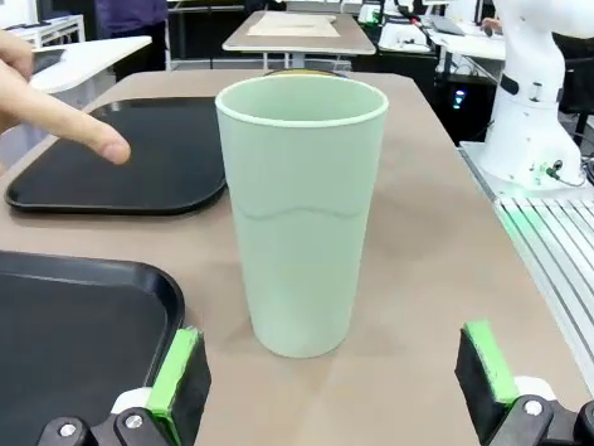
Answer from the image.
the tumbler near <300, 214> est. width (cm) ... 7.4
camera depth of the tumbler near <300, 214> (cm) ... 21.5
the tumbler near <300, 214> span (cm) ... 17.0
